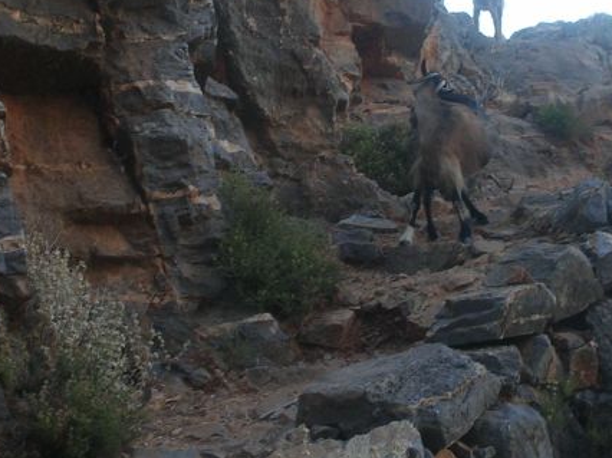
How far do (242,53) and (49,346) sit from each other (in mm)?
6411

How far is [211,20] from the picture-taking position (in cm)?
1608

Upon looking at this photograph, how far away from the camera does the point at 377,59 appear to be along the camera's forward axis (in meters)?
21.6

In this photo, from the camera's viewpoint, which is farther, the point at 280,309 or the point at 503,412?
the point at 280,309

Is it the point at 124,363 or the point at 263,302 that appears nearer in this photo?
the point at 124,363

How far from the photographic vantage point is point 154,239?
14457mm

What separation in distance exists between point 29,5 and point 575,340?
640 cm

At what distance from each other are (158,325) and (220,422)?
6.89 feet

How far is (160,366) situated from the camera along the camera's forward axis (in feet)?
43.7

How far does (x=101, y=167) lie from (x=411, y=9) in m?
8.36

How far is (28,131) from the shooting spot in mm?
14518

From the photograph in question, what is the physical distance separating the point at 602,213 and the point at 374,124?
479cm

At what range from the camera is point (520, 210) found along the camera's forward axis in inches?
656

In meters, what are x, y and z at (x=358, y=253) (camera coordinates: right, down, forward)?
(0.60, 0.28, 15.70)

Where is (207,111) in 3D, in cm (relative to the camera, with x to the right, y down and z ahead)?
(-110, -132, 1552)

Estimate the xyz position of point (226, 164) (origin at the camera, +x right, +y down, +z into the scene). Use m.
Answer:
(-0.90, -0.73, 15.70)

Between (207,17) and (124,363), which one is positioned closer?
(124,363)

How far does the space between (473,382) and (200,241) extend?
14.5 feet

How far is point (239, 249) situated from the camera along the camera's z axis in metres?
14.4

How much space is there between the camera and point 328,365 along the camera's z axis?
535 inches

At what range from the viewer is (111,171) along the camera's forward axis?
14598 millimetres
